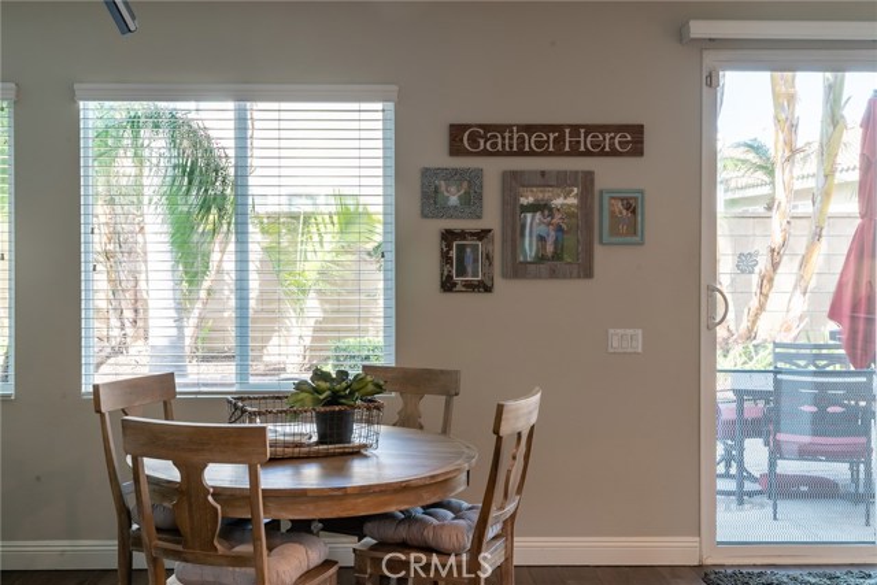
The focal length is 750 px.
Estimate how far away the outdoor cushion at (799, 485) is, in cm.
346.1
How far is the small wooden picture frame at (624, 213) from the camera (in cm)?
341.0
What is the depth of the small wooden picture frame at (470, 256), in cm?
339.6
